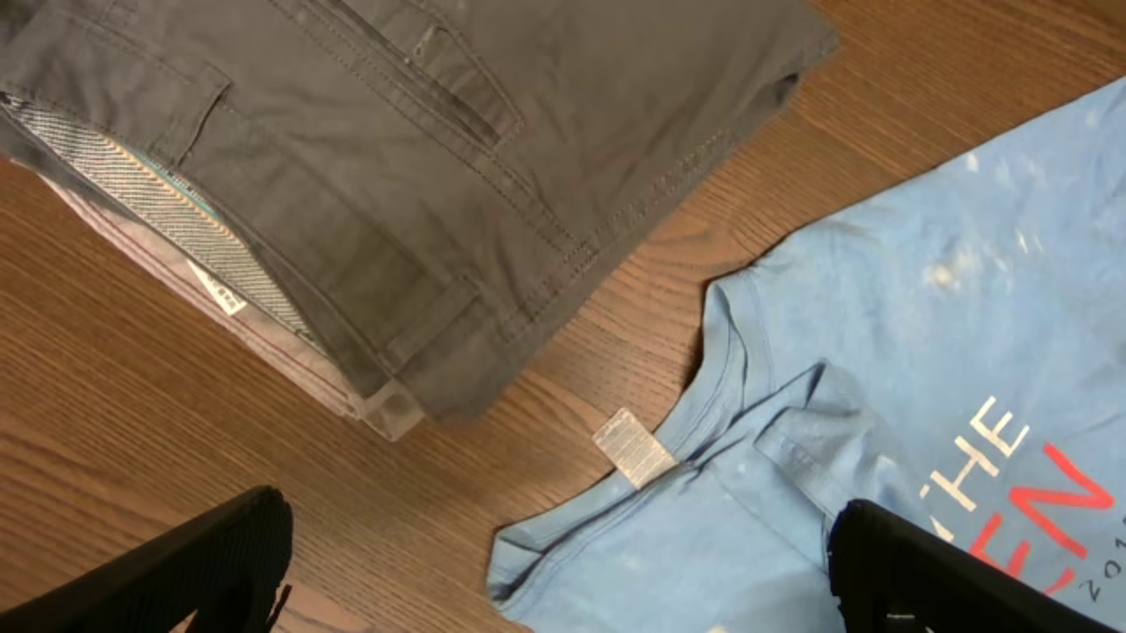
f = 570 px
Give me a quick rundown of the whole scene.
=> A grayish-brown garment with stitched seams and a zipped pocket lies on top of other folded fabric at the upper left of a brown wood-grain surface. A light blue garment with white and red lettering is spread loosely on the right, with a pale tag sticking out at its edge. Two black gripper fingers come in at the bottom and aren't holding anything visible.
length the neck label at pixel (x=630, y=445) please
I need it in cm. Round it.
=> My estimate is 4 cm.
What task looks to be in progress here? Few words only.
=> Folding or sorting clothes
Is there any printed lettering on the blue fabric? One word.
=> Yes
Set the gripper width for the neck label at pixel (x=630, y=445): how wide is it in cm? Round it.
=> My estimate is 3 cm.
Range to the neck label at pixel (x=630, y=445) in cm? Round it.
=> Around 32 cm.
